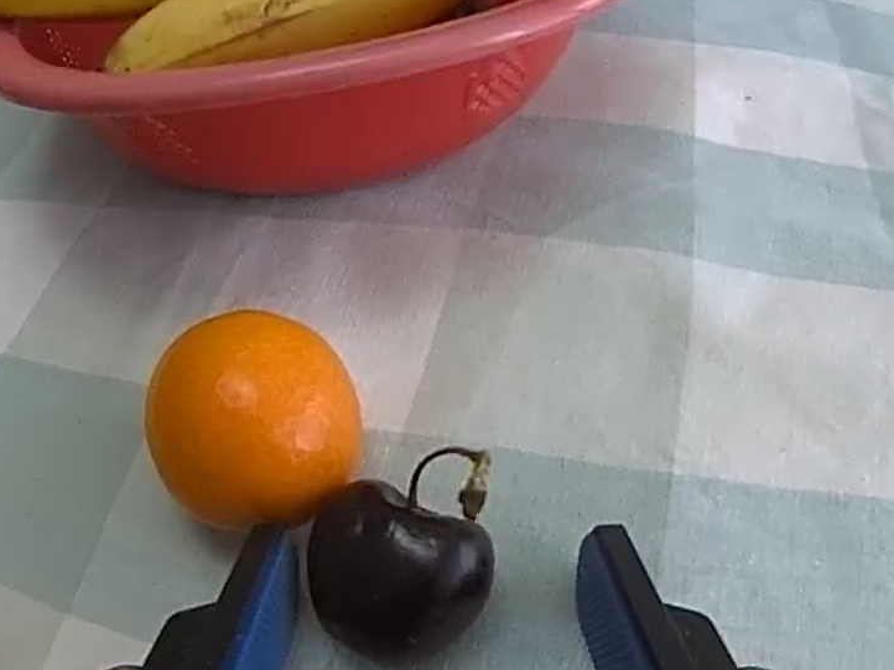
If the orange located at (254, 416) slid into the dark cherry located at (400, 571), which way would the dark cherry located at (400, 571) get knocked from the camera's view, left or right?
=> right
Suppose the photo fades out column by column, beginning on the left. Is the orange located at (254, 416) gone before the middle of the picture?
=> yes
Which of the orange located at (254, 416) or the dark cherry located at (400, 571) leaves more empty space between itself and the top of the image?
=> the dark cherry
